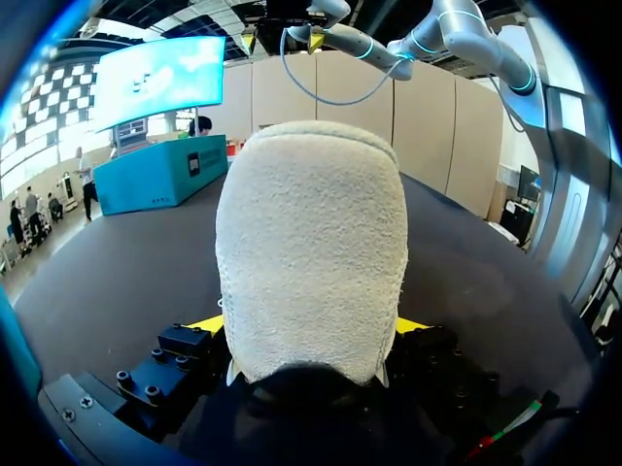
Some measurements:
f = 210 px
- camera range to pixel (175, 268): 7.4 inches.
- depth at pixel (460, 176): 76.7 inches.
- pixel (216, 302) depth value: 6.0 inches.
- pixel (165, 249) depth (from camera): 8.7 inches.
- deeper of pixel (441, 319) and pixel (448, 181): Pixel (448, 181).
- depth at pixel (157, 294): 5.9 inches.
